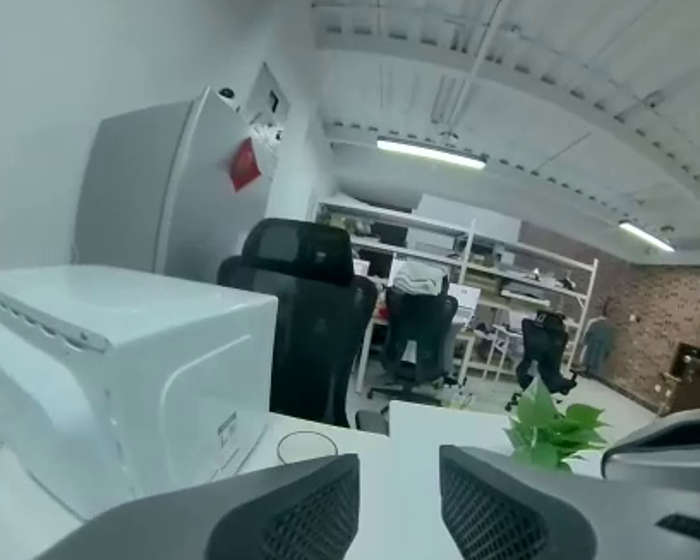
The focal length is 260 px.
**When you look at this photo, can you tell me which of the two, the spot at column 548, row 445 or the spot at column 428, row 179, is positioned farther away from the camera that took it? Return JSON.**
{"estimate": "spot at column 428, row 179"}

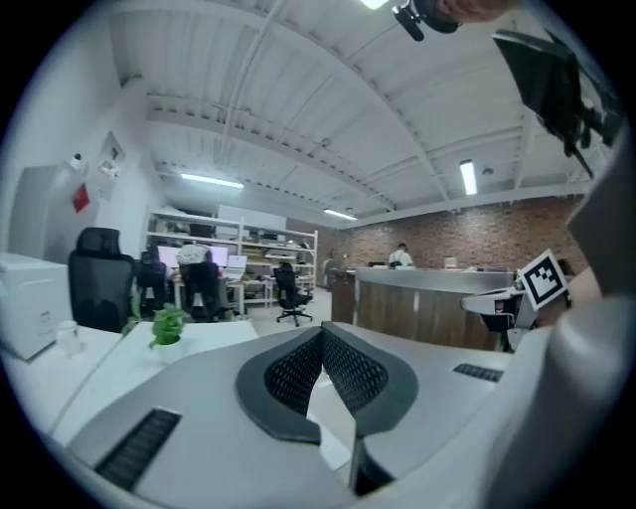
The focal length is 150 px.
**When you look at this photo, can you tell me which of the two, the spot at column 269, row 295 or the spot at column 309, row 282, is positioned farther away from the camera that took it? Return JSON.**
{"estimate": "spot at column 309, row 282"}

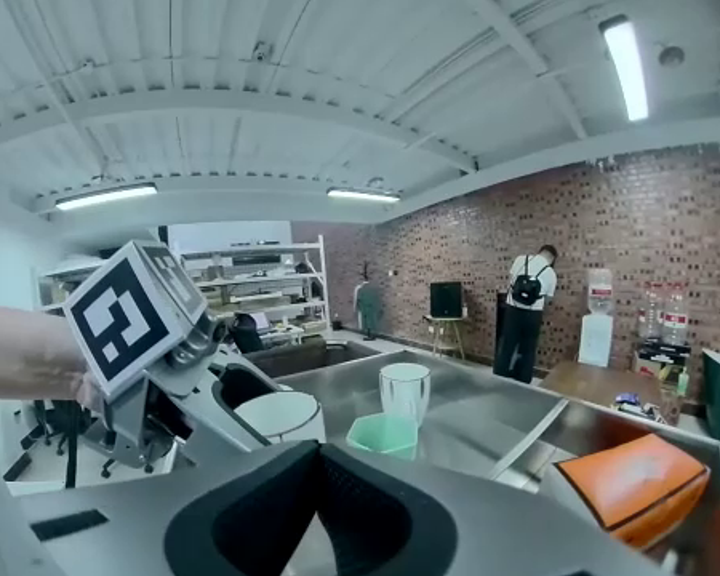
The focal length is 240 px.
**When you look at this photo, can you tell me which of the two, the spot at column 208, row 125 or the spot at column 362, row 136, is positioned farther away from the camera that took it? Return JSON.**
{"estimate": "spot at column 362, row 136"}

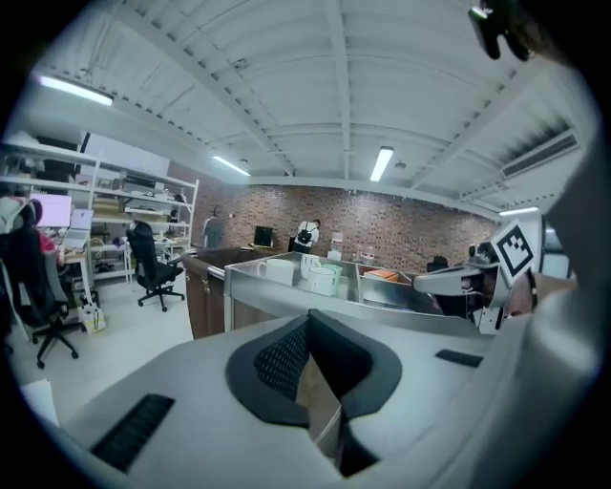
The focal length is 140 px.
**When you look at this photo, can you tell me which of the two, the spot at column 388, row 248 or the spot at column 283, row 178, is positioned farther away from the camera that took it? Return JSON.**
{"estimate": "spot at column 283, row 178"}

